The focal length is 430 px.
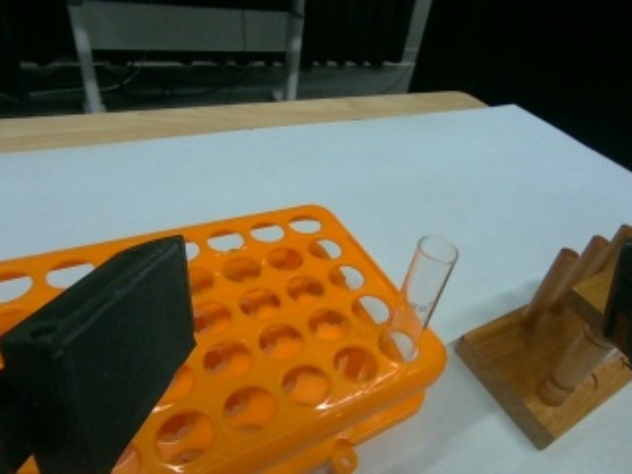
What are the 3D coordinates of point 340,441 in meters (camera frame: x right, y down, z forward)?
(0.010, 0.085, 0.177)

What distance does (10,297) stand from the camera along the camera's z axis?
0.237 m

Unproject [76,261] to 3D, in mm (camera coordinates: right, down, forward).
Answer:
(-105, 11, 199)

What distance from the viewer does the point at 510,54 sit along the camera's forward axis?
116.0cm

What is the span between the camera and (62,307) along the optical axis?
0.065 metres

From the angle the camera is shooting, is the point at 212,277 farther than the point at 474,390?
No

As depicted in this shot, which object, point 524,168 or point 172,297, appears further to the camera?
point 524,168

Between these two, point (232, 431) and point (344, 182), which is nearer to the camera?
point (232, 431)

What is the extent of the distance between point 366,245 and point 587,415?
0.557 ft

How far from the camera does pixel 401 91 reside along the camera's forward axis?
2.356 m

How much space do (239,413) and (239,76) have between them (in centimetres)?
218.5

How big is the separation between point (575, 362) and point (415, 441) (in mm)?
84

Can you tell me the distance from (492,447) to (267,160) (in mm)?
277

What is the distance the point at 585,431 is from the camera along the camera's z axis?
214 mm

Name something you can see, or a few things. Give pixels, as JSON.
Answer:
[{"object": "clear open tube", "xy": [423, 289]}]

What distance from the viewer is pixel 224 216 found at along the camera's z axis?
313mm

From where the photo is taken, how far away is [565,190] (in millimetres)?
419

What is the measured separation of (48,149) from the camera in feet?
1.238
